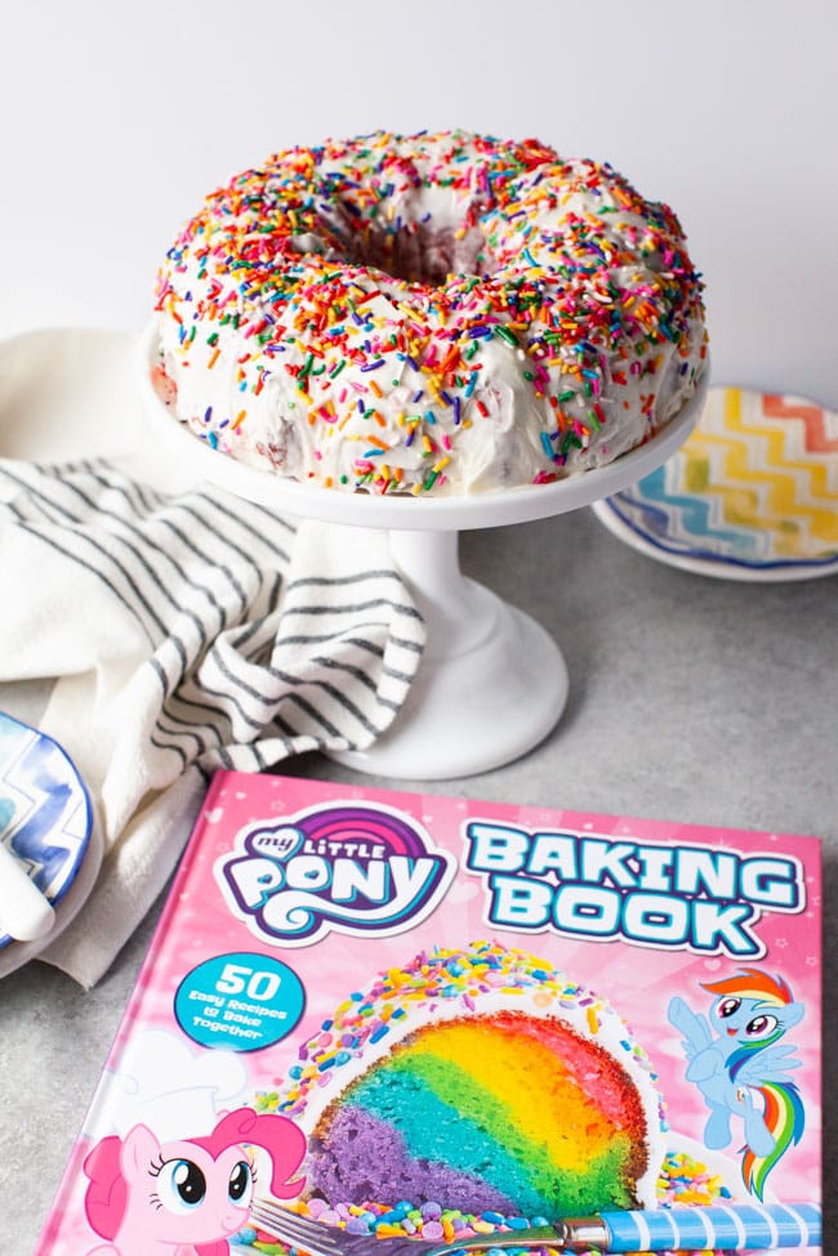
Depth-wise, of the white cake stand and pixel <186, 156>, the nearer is the white cake stand.
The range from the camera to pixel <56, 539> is 1077 millimetres.
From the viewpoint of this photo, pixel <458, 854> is 964 millimetres away.
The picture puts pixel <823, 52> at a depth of 1136 millimetres.
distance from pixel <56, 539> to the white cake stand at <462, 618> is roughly 197 millimetres
